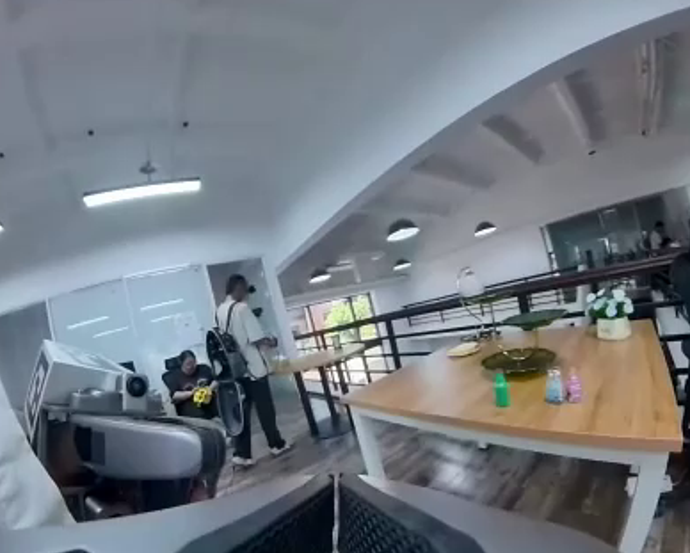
Operator: Could you estimate how far the bottle at pixel (500,392) is from the camera in m?
Robot: It's 0.56 meters away.
Operator: Which one is more in the foreground, the spot at pixel (242,448) or the spot at pixel (144,360)?
Robot: The spot at pixel (242,448) is closer.
Operator: Need to know the nearer one: the spot at pixel (436,502) or the spot at pixel (130,358).
Robot: The spot at pixel (436,502) is closest.
Operator: The spot at pixel (105,228) to the bottle at pixel (500,392), how far in m?
Robot: Approximately 4.60 meters.
Operator: Distance of the spot at pixel (168,114) from the lens in m?
Robot: Roughly 2.63 meters from the viewpoint.
Operator: Do you think the spot at pixel (447,136) or the spot at pixel (105,228) is closer to the camera?
Robot: The spot at pixel (447,136), it seems.
